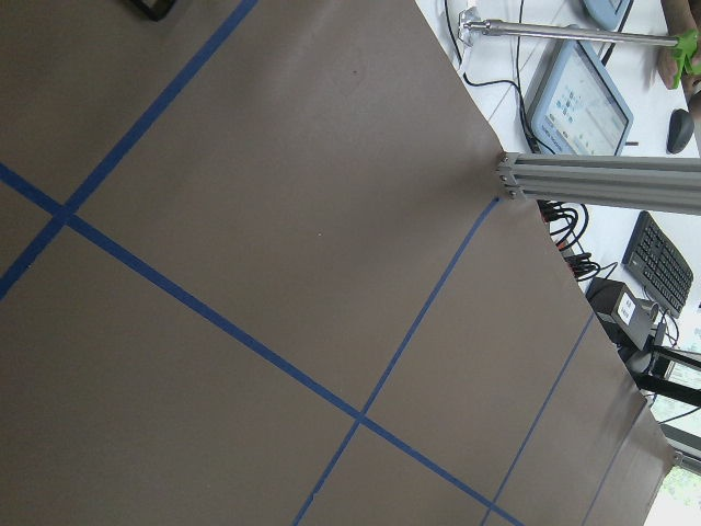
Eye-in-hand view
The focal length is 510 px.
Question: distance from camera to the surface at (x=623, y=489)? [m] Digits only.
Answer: 1.217

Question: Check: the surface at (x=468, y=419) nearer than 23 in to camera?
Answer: No.

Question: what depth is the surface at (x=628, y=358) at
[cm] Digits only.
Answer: 124.8

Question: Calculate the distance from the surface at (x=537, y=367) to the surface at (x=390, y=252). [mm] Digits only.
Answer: 415

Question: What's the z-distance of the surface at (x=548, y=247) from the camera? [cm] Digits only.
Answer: 81.0

